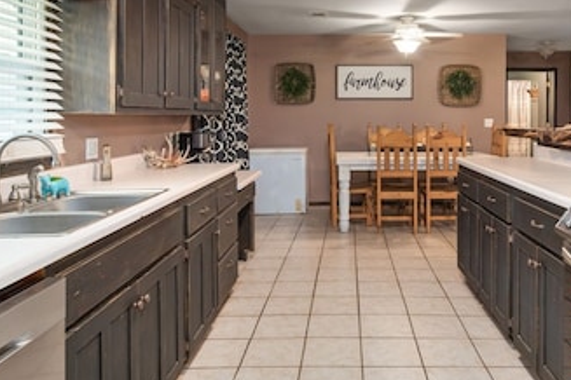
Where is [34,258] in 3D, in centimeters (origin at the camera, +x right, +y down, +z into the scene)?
(-59, 15, 128)

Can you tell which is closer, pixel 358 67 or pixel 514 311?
pixel 514 311

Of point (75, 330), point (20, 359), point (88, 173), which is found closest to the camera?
point (20, 359)

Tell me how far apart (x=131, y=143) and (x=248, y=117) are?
3487mm

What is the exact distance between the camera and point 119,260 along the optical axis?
68.9 inches

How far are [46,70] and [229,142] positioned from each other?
3652mm

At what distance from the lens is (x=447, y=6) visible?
14.9ft

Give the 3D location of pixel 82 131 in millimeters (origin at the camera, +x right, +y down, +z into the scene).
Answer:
(-1061, -333, 2726)

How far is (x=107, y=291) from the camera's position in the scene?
1.68m

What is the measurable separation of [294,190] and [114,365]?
4.41m

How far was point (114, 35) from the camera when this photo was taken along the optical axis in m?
2.38

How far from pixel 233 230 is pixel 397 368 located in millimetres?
1412

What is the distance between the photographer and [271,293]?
3.52 metres

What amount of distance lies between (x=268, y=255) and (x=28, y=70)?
2.65 metres

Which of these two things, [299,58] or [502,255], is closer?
[502,255]

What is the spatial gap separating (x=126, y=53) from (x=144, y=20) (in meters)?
0.28

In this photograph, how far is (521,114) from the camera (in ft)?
25.9

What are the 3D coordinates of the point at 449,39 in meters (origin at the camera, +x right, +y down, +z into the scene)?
(2.26, -2.08, 6.24)

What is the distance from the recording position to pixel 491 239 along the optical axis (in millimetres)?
2776

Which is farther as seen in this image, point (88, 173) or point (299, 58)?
point (299, 58)

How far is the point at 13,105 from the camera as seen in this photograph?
2.17m

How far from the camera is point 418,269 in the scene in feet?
13.0

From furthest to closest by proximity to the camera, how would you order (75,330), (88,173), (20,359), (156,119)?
(156,119) > (88,173) > (75,330) > (20,359)
